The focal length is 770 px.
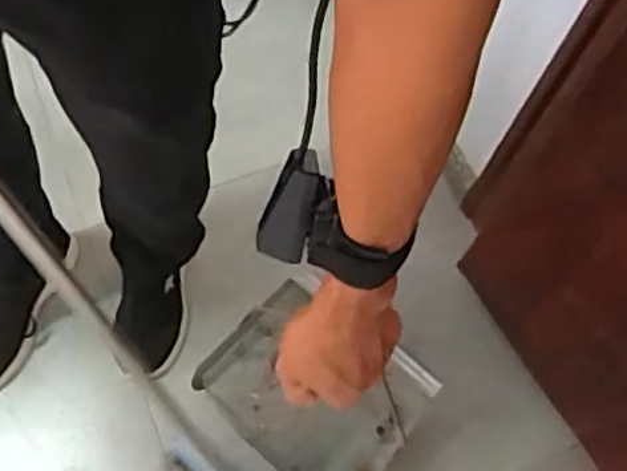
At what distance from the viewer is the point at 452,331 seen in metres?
1.115

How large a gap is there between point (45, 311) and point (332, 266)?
798 mm

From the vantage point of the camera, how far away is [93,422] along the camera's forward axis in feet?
3.584

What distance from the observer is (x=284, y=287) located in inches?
42.31

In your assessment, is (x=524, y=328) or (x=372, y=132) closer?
(x=372, y=132)

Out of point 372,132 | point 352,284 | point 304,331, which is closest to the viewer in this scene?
point 372,132

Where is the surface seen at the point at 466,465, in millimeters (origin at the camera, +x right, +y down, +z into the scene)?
(213, 320, 1075)

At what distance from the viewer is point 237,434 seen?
109.1cm

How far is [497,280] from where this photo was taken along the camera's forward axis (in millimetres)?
1124

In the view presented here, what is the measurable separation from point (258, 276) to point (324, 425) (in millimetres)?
234

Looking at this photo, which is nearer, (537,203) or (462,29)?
(462,29)

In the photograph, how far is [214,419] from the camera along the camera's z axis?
1.095 m

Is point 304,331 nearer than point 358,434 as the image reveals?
Yes

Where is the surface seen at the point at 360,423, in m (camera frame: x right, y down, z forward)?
(0.066, 0.267, 1.086)

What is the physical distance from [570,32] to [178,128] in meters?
0.498

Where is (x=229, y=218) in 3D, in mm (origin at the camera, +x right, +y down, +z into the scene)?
(-126, -26, 1136)

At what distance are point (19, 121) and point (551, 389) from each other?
77.4cm

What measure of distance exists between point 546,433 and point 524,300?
0.625 feet

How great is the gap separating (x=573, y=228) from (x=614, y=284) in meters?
0.087

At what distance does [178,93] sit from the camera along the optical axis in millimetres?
575

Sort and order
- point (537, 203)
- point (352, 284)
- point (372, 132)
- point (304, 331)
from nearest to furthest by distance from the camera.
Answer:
1. point (372, 132)
2. point (352, 284)
3. point (304, 331)
4. point (537, 203)

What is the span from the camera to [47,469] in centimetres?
106.5

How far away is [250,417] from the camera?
1.099 metres
